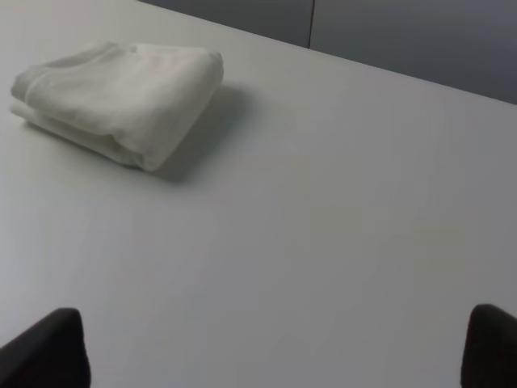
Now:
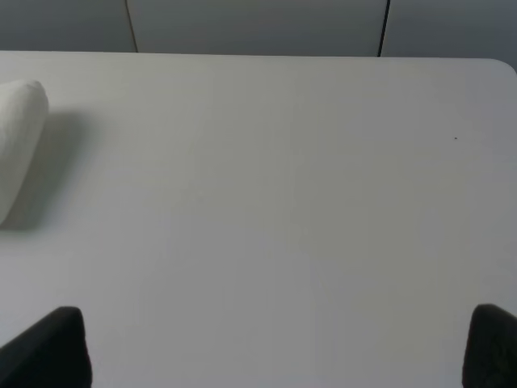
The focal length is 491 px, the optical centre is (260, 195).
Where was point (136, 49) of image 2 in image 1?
[309, 46]
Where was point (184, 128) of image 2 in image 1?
[337, 131]
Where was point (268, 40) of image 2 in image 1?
[442, 68]
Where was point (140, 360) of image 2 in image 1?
[241, 335]
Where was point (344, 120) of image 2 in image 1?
[505, 170]
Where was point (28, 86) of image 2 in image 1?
[212, 56]
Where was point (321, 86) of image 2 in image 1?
[489, 128]
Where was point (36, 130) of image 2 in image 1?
[206, 97]
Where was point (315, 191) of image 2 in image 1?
[454, 233]
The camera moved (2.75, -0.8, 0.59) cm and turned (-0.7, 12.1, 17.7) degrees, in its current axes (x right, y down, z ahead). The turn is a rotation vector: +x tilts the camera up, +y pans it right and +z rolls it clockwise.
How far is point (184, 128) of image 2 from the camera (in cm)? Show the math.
In image 1: (337, 131)
Lens distortion: small
With the camera's turn undone = (337, 131) rotated by (0.7, -12.1, -17.7) degrees = (210, 121)
Disparity in x = 210 - 184 = 26 px
Pixels from centre = 210 - 260 = -50 px
Depth = (focal length * move right - pixels from centre * move ahead) / disparity = (491 * 2.75 - (-50) * 0.59) / 26 = (1350.25 - (-29.5)) / 26 = 1379.75 / 26 = 53.1 cm
